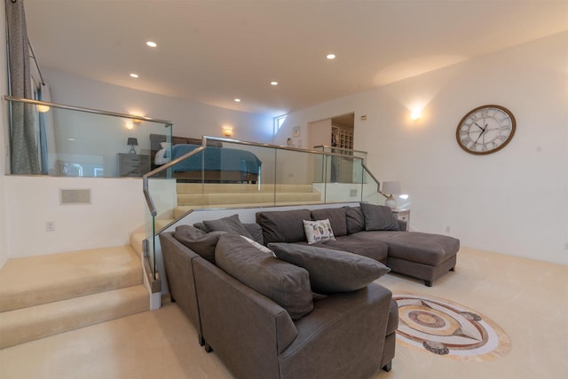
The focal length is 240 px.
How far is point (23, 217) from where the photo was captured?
2.66 m

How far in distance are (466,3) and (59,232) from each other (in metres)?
5.52

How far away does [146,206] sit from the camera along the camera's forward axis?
2518mm

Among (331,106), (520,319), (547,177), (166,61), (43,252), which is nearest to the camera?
(520,319)

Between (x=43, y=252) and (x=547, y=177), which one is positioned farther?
(x=547, y=177)

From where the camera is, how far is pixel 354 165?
4.97 metres

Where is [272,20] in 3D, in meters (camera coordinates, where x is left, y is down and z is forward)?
(0.15, -2.28, 3.25)

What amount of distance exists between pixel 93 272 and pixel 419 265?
136 inches

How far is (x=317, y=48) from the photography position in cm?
389

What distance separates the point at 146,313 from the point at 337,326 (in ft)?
6.20

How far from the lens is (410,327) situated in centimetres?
197

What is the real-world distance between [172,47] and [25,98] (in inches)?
83.2

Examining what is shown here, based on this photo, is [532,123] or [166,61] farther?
[166,61]

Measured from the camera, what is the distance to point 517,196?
382 cm

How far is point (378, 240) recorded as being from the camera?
122 inches

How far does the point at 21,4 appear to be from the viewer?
111 inches

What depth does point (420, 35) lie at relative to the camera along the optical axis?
3496 mm

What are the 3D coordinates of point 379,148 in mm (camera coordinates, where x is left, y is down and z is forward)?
(-2216, -948, 5570)

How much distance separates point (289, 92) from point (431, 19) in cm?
340

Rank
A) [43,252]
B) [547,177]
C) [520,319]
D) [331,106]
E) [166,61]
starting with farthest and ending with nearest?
[331,106] > [166,61] > [547,177] > [43,252] > [520,319]

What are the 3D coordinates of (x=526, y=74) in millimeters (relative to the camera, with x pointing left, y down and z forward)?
(-3744, -1780, 3699)

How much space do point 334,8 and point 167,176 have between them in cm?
289

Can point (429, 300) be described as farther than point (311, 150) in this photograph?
No
